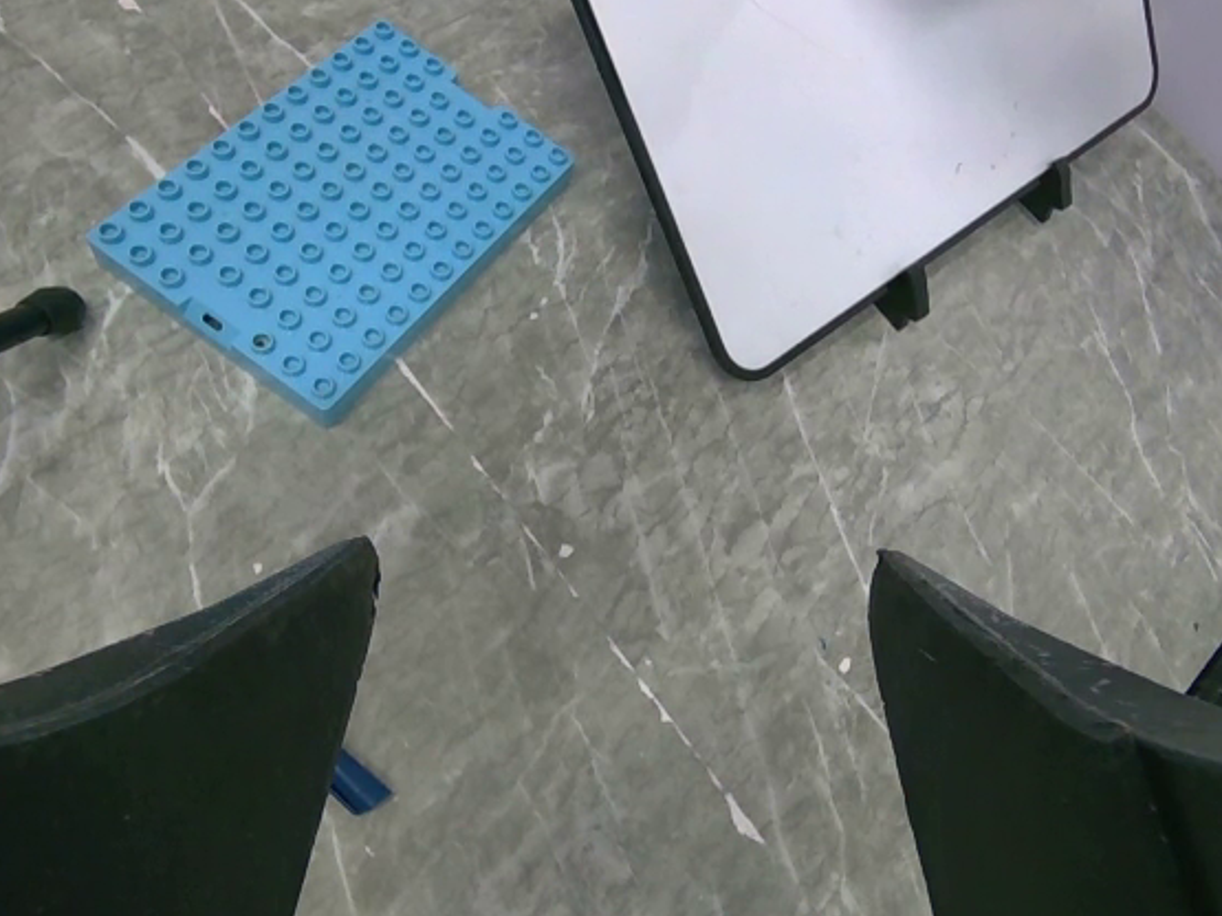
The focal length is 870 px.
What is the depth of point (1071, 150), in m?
0.542
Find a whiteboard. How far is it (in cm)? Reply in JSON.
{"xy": [837, 95], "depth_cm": 42.4}
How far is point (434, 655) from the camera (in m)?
0.356
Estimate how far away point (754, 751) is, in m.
0.379
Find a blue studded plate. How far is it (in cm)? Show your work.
Pixel: (322, 227)
Opposite edges: (243, 120), (439, 307)
Apparent size = √((439 - 243)² + (307 - 120)²) = 271 px
True size ≈ 13.0 cm
Distance from the camera = focal length · true size / apparent size = 870 · 13.0 / 271 = 41.7 cm
